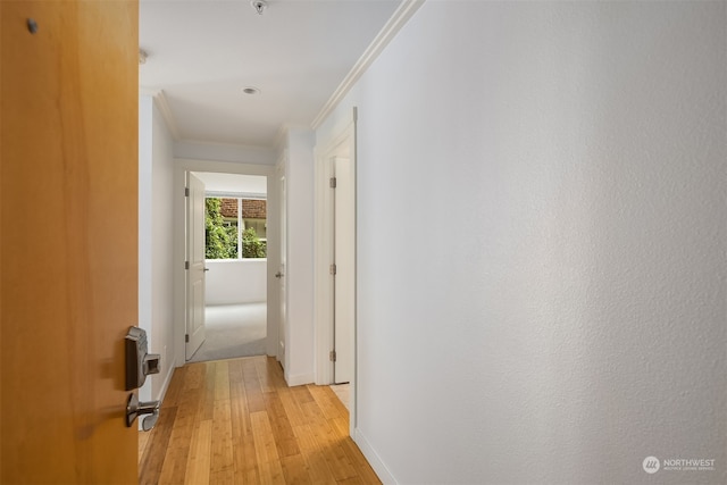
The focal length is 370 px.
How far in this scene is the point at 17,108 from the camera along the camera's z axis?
15.2 inches

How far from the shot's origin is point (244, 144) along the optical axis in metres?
3.94

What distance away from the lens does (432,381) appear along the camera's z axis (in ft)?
4.87

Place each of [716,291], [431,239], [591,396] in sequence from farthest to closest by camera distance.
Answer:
[431,239] → [591,396] → [716,291]

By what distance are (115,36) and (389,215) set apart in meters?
1.35

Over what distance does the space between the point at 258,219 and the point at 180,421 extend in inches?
252

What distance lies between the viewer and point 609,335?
80 centimetres

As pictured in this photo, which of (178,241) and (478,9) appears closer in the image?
(478,9)

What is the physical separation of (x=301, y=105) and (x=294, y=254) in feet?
4.19

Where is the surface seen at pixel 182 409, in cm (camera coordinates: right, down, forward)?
(-138, 127, 278)

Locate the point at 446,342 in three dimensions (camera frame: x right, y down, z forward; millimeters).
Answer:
(317, 379, 1386)

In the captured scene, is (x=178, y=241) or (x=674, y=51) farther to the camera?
(x=178, y=241)

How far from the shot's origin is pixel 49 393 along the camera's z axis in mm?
447

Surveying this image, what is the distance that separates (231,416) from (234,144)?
8.75 ft

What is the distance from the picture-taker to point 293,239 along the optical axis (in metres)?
3.30

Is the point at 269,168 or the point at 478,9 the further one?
the point at 269,168

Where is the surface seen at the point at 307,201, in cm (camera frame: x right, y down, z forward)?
(-51, -37, 332)

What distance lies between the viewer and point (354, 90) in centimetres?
234

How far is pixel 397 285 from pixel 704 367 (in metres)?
1.22

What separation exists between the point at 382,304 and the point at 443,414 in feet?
2.19

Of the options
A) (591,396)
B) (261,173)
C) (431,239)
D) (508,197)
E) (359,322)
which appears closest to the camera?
(591,396)

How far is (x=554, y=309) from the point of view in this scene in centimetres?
94

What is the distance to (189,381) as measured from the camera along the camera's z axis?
3359mm
